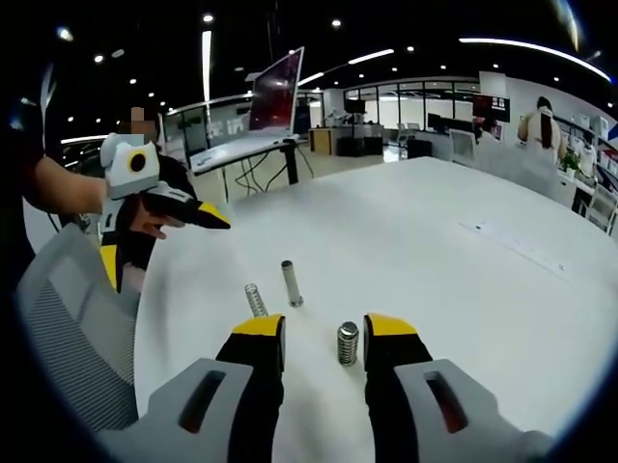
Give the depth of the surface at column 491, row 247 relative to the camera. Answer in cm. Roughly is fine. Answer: 25 centimetres
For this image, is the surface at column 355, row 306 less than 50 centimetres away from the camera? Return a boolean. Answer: True
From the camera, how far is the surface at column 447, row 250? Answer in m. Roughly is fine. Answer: 0.27 metres
